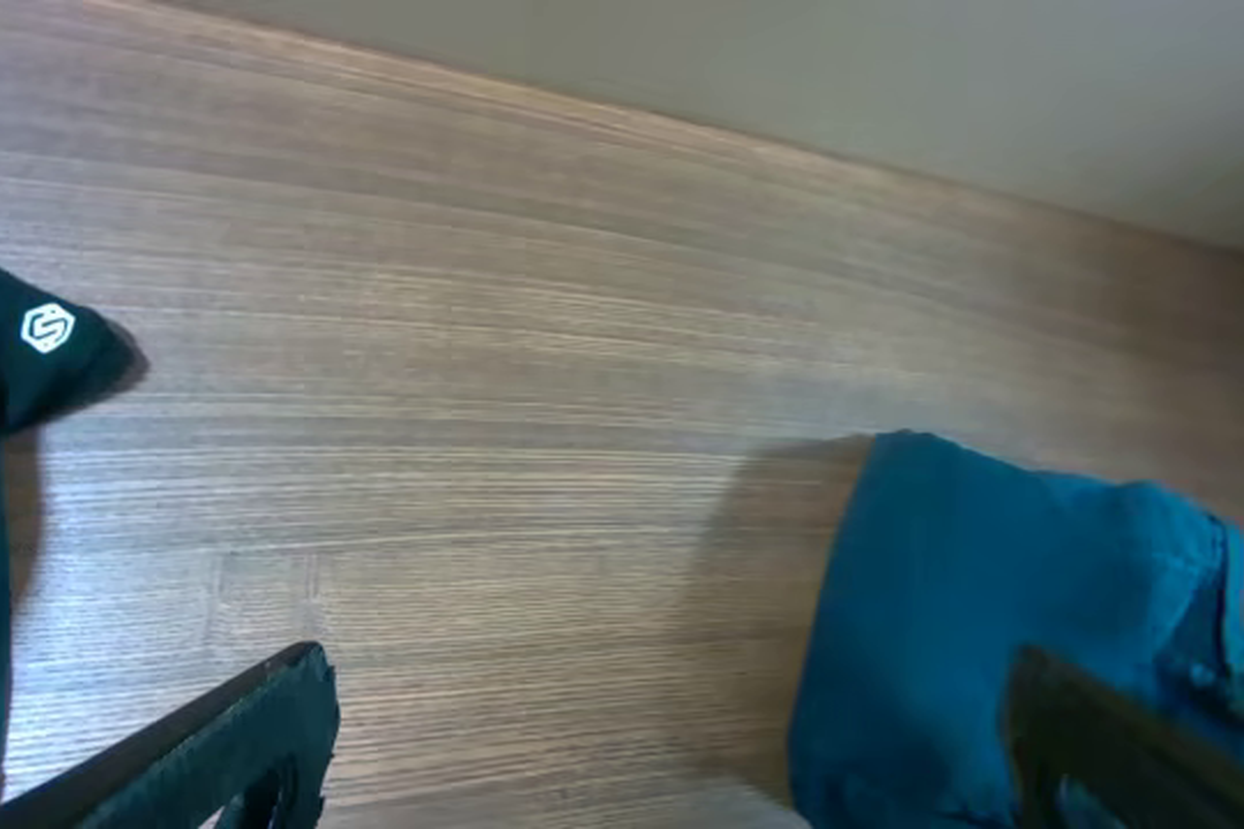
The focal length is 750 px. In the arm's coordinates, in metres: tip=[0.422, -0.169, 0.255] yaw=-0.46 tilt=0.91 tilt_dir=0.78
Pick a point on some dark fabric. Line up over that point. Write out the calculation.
Dark fabric: at (31, 353)
Where the gripper would land: (432, 705)
Error right in the image: about -0.172 m
Error up in the image: about 0.127 m
Image right, in the arm's axes = (cos(yaw), sin(yaw)) = (cos(-0.46), sin(-0.46)) = (0.896, -0.444)
Image up, in the arm's axes = (-sin(yaw), cos(yaw)) = (0.444, 0.896)
Move = error right * image right + error up * image up = -0.172 * (0.896, -0.444) + 0.127 * (0.444, 0.896) = (-0.098, 0.190) m
Goal = tip + move = (0.422, -0.169) + (-0.098, 0.190) = (0.324, 0.021) m
Distance to move = sqrt((-0.098)^2 + 0.190^2) = 0.214 m
Lined up before moving (within 0.02 m)? 0.214 >= 0.02, so no
